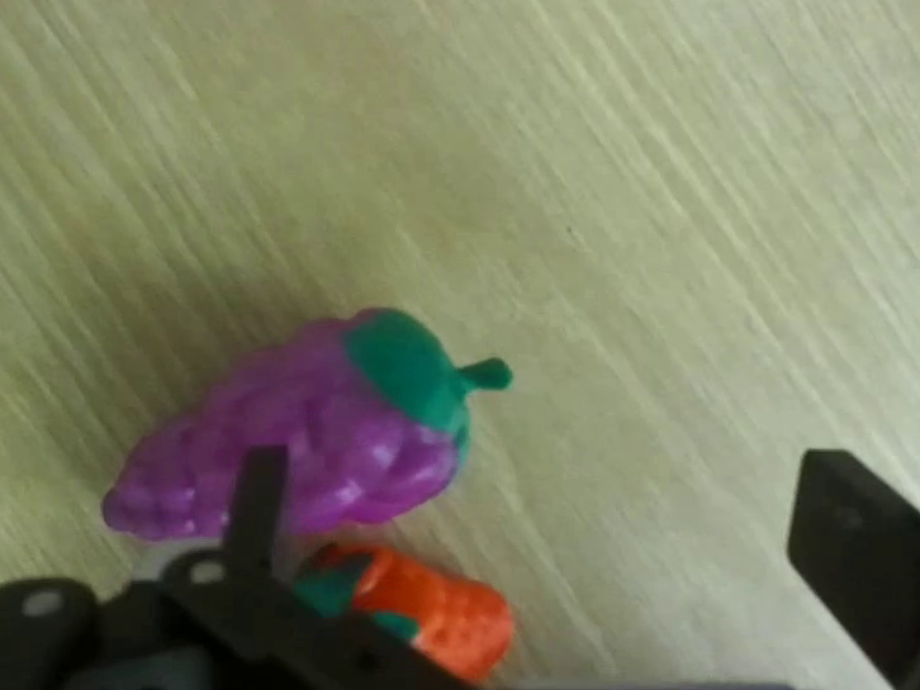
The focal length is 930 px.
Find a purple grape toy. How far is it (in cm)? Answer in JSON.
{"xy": [350, 394], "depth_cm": 16.6}
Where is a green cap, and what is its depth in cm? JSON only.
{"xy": [394, 350], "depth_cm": 16.9}
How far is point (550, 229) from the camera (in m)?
0.21
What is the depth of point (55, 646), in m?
0.10
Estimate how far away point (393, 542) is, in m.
0.21
